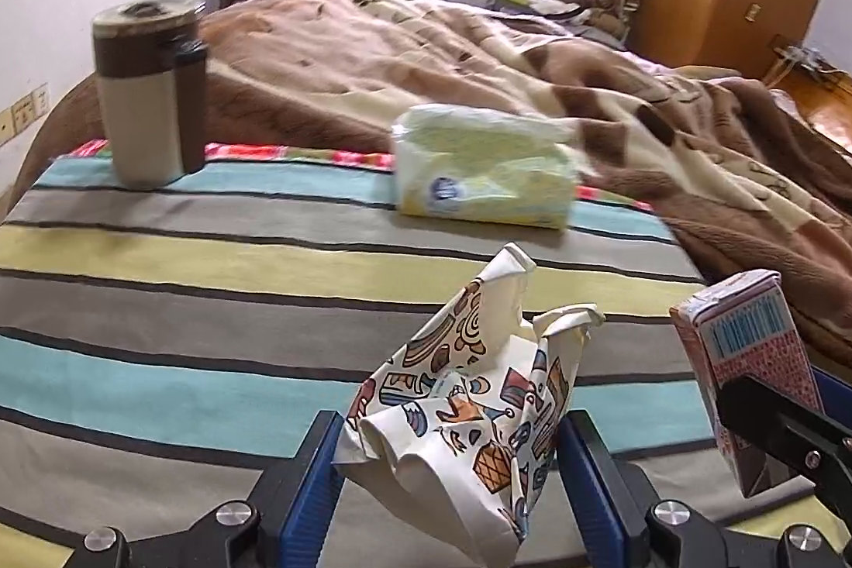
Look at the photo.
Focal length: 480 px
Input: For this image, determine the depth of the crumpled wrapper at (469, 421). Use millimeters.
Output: 100
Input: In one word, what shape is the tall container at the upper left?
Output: Cylindrical
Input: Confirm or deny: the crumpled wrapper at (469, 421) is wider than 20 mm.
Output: yes
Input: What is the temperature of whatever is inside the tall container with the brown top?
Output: Can't tell from the photo.
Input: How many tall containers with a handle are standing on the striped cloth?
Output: There is one tall container with a handle.
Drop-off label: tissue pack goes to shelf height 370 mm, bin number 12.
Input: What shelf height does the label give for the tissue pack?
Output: 370 mm
